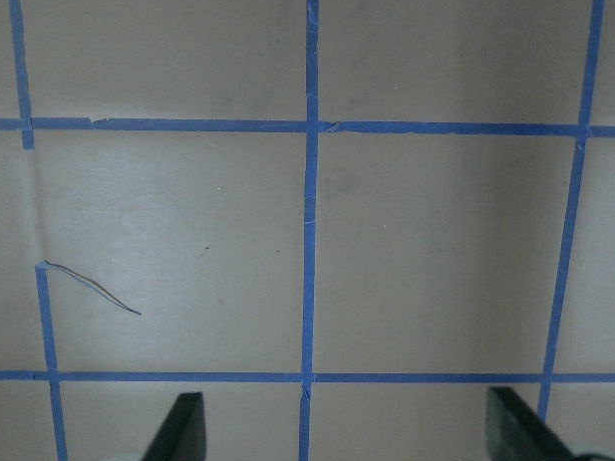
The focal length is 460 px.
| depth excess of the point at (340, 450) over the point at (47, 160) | 6.9 cm. |
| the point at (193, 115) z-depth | 39.9 cm. |
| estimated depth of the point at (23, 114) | 39.6 cm. |
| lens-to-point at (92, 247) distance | 42.3 cm. |
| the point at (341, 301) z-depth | 43.8 cm. |
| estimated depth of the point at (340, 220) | 42.1 cm. |
